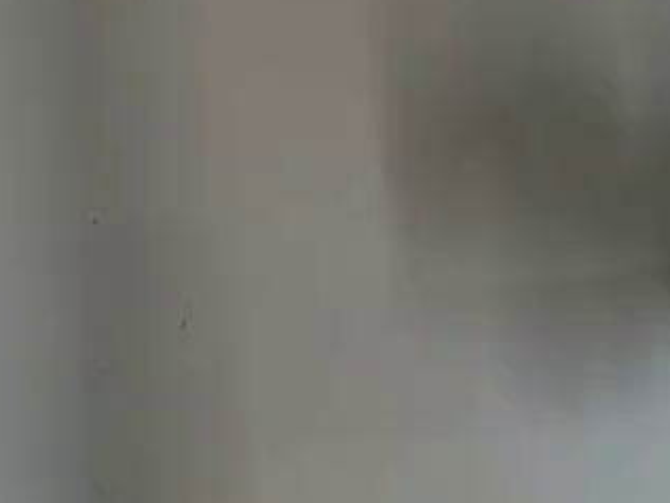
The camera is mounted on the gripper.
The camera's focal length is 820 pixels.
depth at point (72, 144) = 60 centimeters
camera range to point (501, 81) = 61 centimeters
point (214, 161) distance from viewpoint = 60 centimeters
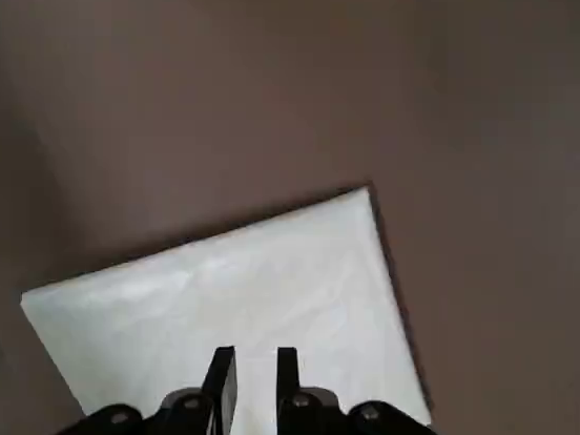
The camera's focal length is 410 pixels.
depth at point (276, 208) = 39 centimeters
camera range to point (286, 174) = 38 centimeters
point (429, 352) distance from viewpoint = 40 centimeters
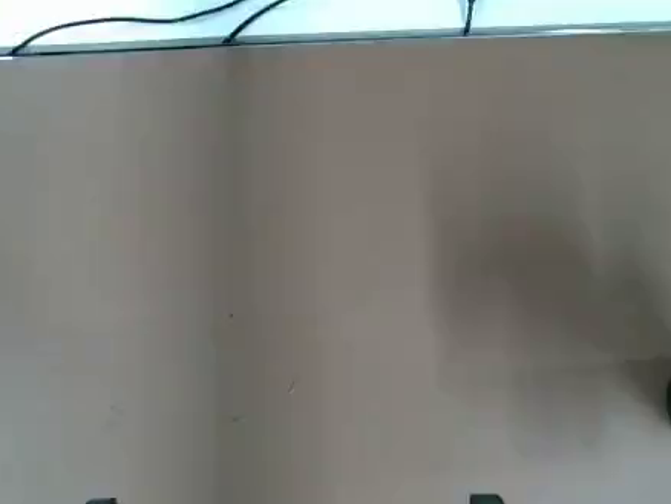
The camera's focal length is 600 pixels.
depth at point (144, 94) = 68 centimeters
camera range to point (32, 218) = 66 centimeters
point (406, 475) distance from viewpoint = 62 centimeters
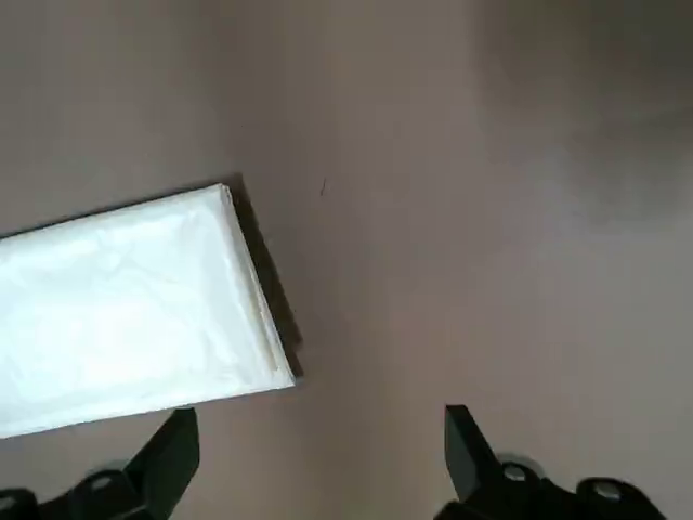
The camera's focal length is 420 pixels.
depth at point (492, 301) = 44 centimeters
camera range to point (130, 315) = 47 centimeters
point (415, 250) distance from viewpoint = 42 centimeters
